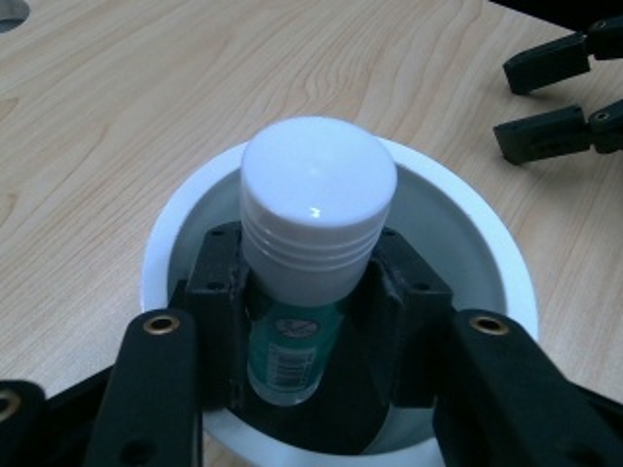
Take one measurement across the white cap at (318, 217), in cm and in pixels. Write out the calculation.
Actual size: about 3.5 cm
Edges: (318, 117), (318, 304)
Apparent size = 304 - 117 = 187 px
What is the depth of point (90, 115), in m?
0.25
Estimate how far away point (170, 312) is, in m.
0.07
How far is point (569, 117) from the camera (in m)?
0.20
